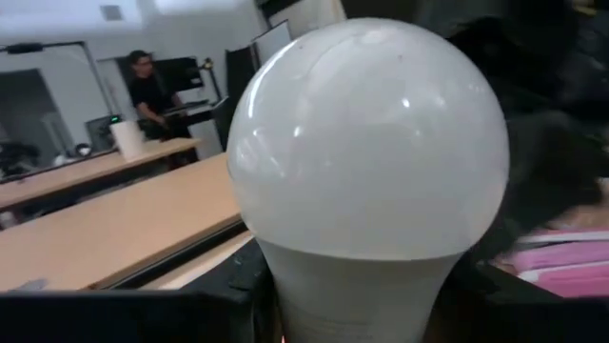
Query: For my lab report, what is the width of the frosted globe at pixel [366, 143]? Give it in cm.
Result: 6.1 cm
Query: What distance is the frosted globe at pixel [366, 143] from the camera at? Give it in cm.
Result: 6.0 cm
